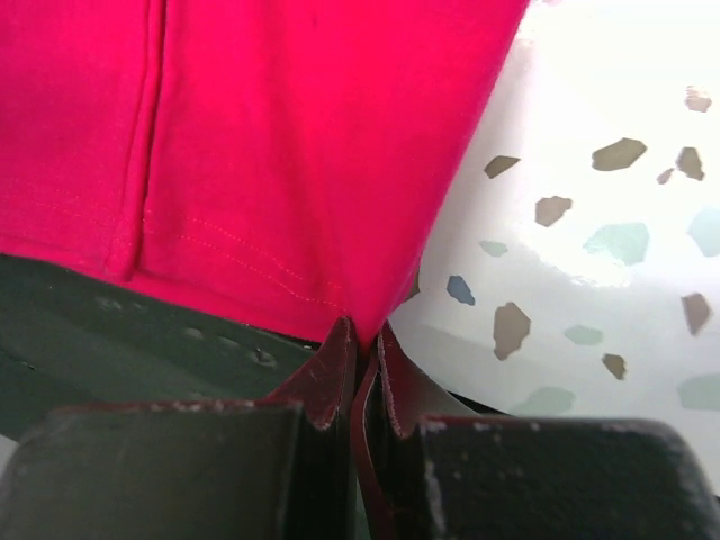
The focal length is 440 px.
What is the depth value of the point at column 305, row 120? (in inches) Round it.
5 in.
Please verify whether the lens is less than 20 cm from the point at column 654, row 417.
Yes.
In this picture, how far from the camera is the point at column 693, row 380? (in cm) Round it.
14 cm.
